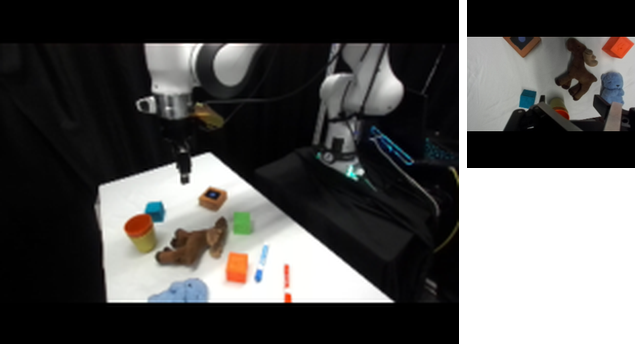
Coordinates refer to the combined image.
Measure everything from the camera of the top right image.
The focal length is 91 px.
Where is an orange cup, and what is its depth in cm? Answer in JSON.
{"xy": [558, 106], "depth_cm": 33.3}
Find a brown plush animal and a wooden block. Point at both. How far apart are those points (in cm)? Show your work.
Brown plush animal: at (577, 69), depth ~ 31.2 cm
Wooden block: at (522, 43), depth ~ 29.2 cm
Difference across the image ~ 19.9 cm
Depth difference = 31.2 - 29.2 = 2.0 cm
Distance = sqrt(difference across the image**2 + depth difference**2) = sqrt(19.9**2 + 2.0**2) = 20.0 cm
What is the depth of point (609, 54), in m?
0.336
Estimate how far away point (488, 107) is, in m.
0.422
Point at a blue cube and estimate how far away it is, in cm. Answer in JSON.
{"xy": [528, 98], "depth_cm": 35.5}
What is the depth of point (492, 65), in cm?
35.2
